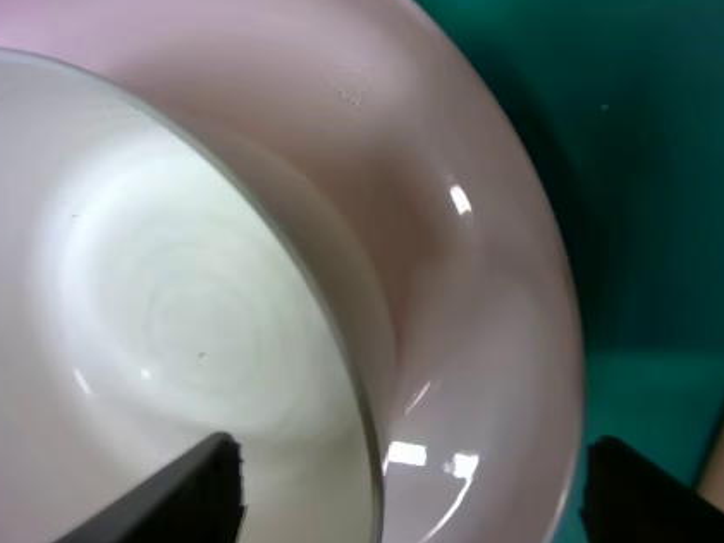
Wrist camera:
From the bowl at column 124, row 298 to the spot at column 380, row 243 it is 6.5 centimeters.
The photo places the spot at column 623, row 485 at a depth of 7.6 centimeters.
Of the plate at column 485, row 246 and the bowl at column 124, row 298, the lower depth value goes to the plate.
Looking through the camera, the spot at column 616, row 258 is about 10.8 centimeters away.
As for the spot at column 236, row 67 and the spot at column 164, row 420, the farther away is the spot at column 164, row 420.
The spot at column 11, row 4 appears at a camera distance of 12.9 centimeters.
